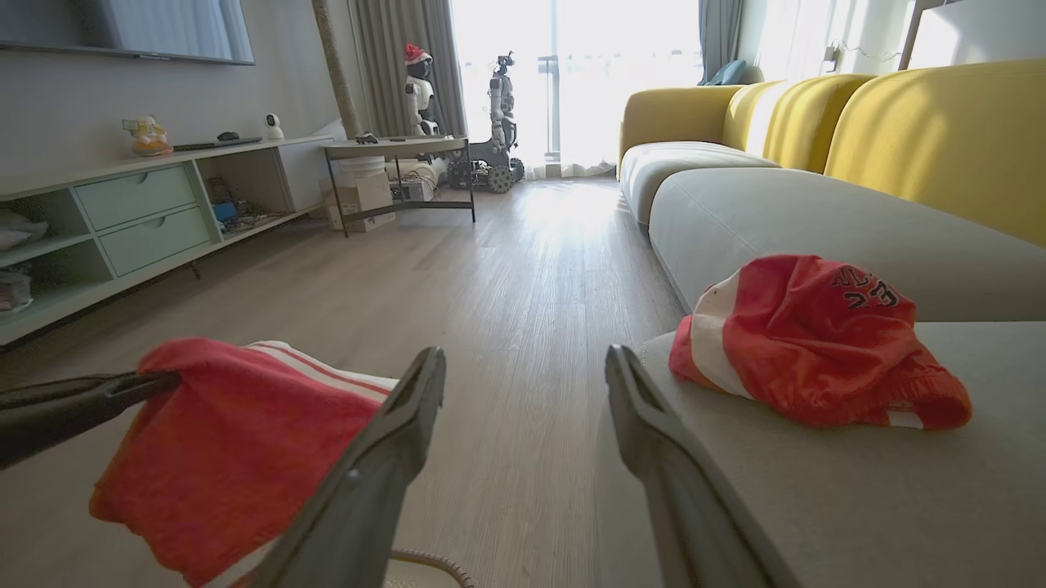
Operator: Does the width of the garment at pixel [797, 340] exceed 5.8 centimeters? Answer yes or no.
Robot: Yes
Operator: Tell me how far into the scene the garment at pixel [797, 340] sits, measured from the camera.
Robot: Roughly 289 millimeters
